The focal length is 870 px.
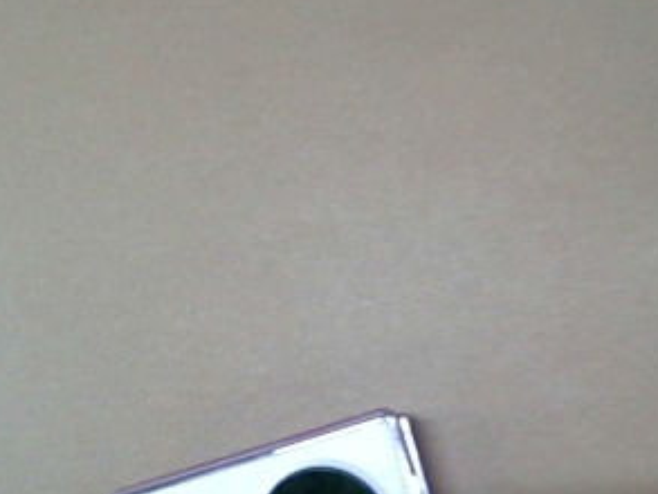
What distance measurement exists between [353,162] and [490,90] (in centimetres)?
3.8

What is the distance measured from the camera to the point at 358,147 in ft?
0.718

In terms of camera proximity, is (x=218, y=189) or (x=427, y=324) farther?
(x=218, y=189)

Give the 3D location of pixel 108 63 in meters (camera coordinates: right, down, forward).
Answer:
(-0.060, -0.050, 0.247)

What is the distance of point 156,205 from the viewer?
23.4 centimetres

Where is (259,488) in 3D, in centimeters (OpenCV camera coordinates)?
(-1.5, 5.4, 19.3)

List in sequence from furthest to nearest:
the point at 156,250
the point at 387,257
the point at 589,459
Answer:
the point at 156,250
the point at 387,257
the point at 589,459

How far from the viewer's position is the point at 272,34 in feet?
0.761

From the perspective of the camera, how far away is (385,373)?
20.7 cm

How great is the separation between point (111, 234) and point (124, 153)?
0.87 inches

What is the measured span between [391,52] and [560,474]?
110mm

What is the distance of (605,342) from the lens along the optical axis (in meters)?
0.191

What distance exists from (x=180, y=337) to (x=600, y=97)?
11.9cm

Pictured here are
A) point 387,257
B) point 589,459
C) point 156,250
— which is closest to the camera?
point 589,459

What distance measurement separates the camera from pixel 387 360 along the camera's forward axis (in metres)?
0.207

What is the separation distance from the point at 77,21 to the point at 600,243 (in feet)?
0.513

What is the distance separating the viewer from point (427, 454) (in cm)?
20.0

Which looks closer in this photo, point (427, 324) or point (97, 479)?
point (427, 324)

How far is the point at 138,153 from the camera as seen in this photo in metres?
0.239

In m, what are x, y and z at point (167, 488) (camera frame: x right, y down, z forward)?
(-0.037, 0.056, 0.201)

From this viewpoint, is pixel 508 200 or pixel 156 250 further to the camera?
pixel 156 250

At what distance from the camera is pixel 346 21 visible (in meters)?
0.226

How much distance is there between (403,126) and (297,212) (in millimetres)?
34
